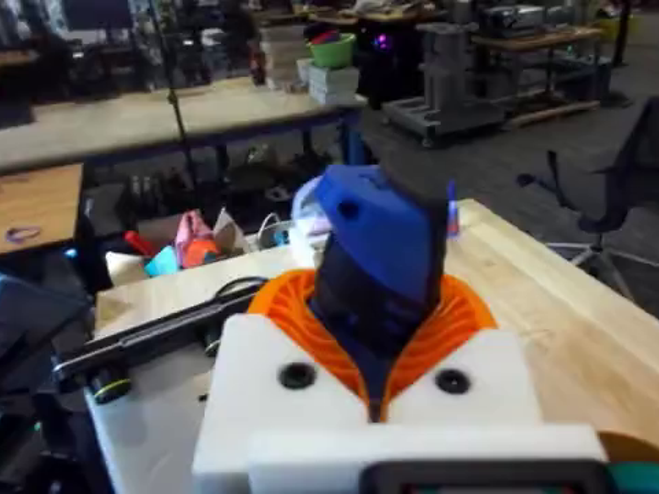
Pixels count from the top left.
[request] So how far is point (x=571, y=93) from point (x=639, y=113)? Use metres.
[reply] 3.50
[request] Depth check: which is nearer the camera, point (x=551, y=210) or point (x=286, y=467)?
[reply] point (x=286, y=467)
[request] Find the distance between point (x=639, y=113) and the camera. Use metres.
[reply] 1.42
